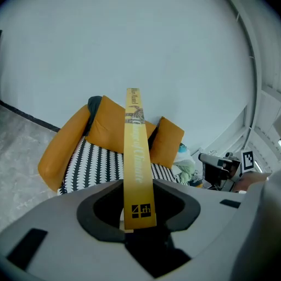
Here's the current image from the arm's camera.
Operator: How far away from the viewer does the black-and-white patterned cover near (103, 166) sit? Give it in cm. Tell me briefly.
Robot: That's 49.9 cm.
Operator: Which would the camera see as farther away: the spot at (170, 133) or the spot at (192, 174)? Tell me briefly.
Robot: The farther one is the spot at (192, 174).
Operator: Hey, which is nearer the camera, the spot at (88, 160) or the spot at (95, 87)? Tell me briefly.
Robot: The spot at (88, 160), by the look of it.
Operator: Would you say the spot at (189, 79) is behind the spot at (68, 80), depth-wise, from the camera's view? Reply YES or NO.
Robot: YES
